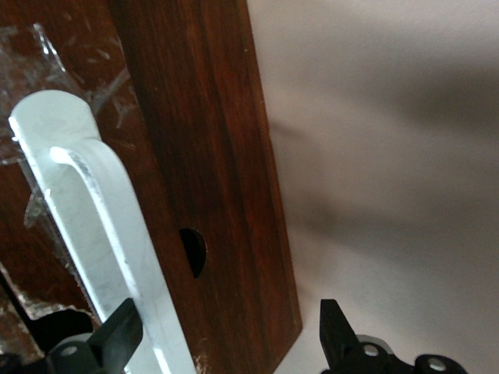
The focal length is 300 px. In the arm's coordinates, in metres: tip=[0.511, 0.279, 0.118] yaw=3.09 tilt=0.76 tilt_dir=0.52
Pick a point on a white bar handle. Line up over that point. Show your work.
White bar handle: at (102, 242)
Going straight down, the gripper lands at: (331, 192)
Error right in the image ~ -0.041 m
Error up in the image ~ 0.037 m (as if seen from straight overhead; perspective puts the point's pixel below the landing spot)
Image right, in the arm's axes = (cos(yaw), sin(yaw)) = (cos(3.09), sin(3.09)) = (-0.999, 0.052)
Image up, in the arm's axes = (-sin(yaw), cos(yaw)) = (-0.052, -0.999)
Move = error right * image right + error up * image up = -0.041 * (-0.999, 0.052) + 0.037 * (-0.052, -0.999) = (0.039, -0.039) m
New position = tip + move = (0.511, 0.279) + (0.039, -0.039) = (0.550, 0.240) m
Distance to move = sqrt(0.039**2 + (-0.039)**2) = 0.055 m
Lined up already (within 0.02 m)? 0.055 >= 0.02, so no
